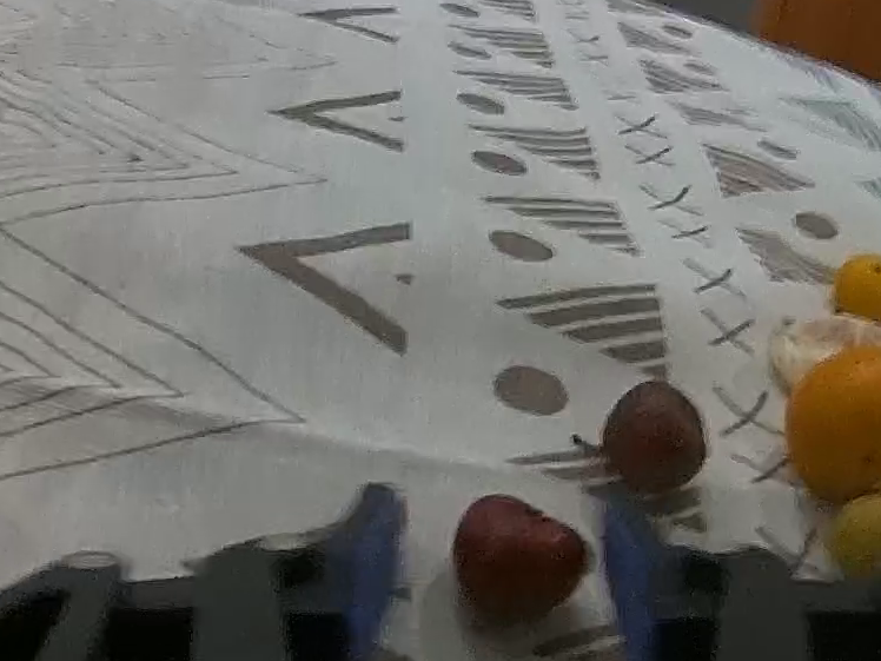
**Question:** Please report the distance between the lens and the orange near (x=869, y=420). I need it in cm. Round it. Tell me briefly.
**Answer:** The camera is 20 cm from the orange near (x=869, y=420).

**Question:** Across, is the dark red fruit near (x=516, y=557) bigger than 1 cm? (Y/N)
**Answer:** Y

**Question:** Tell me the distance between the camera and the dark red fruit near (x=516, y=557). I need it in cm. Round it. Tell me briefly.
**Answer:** I'd estimate 15 cm.

